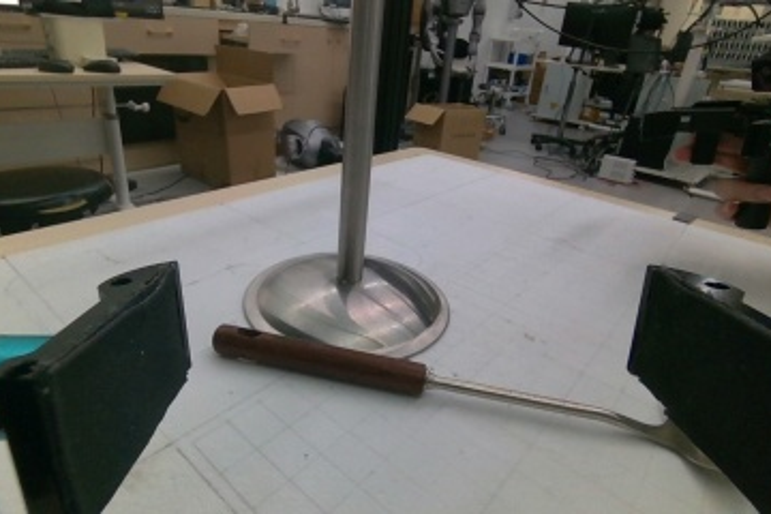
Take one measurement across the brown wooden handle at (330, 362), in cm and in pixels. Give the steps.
Physical size ~ 12.5 cm
Edges: (212, 338), (424, 381)
Apparent size = sqrt((424 - 212)**2 + (381 - 338)**2) = 216 px
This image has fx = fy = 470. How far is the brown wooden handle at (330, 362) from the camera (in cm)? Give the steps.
Depth = focal length * physical size / apparent size = 470 * 12.5 / 216 = 27.2 cm
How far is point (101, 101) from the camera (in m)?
1.76
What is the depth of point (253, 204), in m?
0.51
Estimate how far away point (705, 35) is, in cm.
336.1
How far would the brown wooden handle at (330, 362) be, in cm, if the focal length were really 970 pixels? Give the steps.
Depth = focal length * physical size / apparent size = 970 * 12.5 / 216 = 56.1 cm
